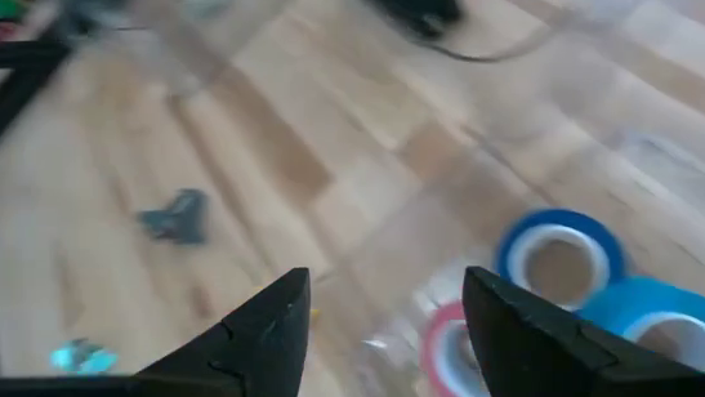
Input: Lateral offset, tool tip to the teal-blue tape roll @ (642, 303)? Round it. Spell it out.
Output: four inches right
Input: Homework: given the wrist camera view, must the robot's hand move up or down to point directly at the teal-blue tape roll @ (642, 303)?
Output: down
